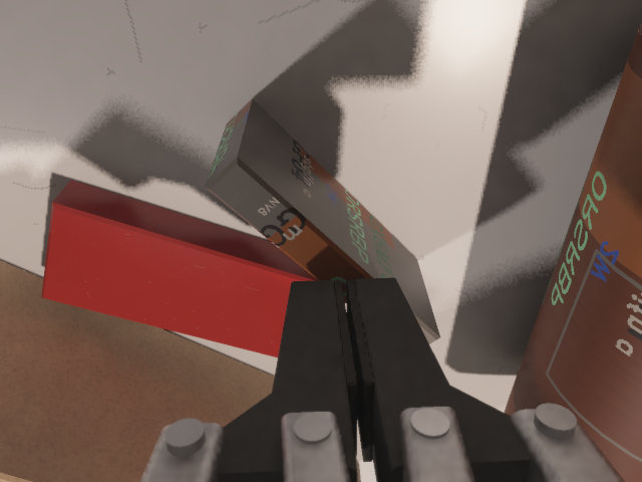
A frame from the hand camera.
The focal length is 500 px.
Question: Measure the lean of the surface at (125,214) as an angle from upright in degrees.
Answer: 0 deg

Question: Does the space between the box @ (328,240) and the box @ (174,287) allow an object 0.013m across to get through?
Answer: no

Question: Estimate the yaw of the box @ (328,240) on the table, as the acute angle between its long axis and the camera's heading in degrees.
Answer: 41 deg

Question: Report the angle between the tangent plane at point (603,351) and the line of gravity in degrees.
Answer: 19 deg

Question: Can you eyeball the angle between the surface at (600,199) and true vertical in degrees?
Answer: 5 deg

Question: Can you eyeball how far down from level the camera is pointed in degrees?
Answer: 55 deg

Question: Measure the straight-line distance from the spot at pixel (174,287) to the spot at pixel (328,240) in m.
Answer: 0.052m

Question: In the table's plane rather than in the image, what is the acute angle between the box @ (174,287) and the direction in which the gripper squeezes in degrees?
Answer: 23 deg

